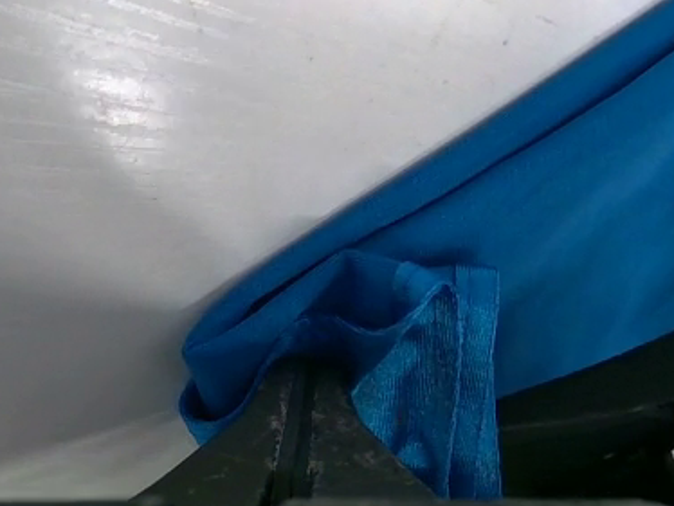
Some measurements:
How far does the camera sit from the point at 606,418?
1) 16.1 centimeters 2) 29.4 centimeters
1)
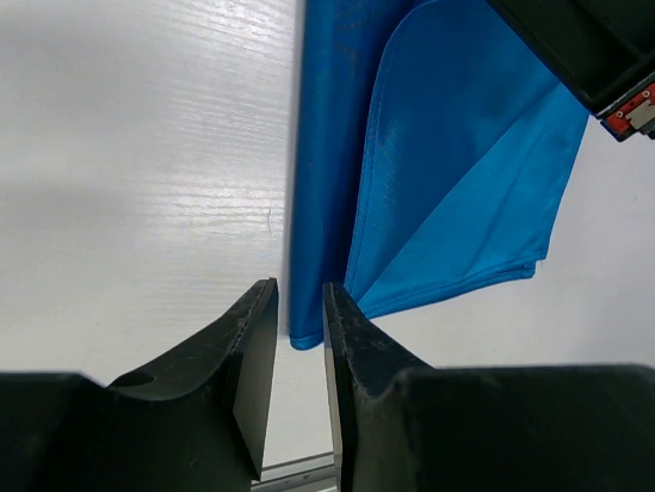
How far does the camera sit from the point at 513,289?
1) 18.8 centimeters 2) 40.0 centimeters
2)
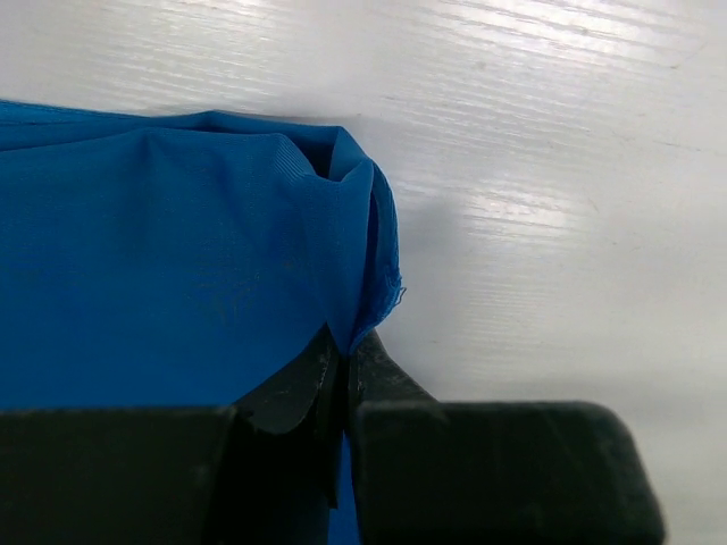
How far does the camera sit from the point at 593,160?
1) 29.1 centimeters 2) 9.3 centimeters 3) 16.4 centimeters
3)
